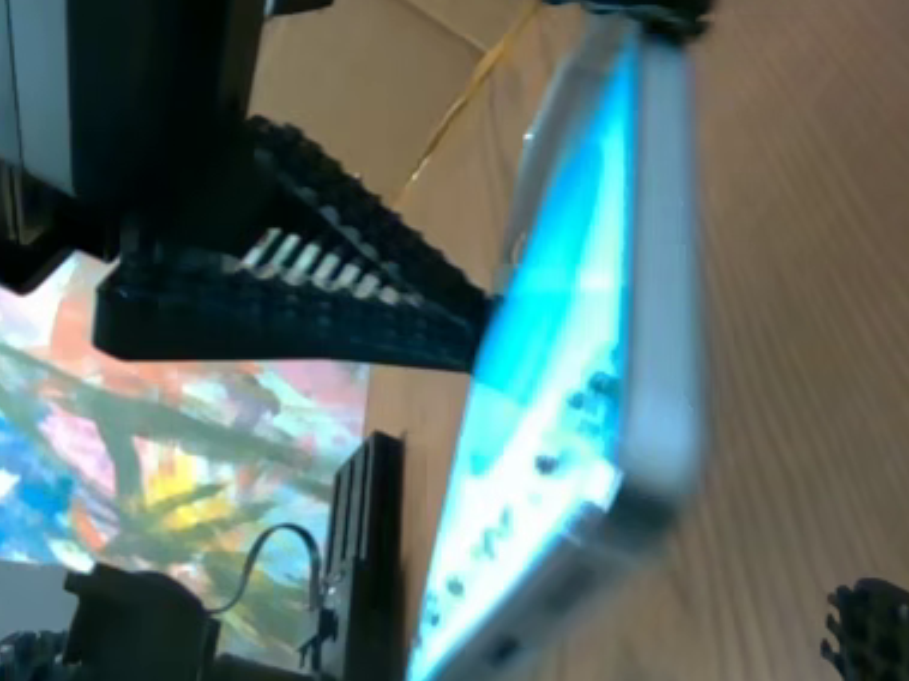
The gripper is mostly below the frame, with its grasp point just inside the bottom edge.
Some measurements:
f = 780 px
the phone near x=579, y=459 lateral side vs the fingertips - right
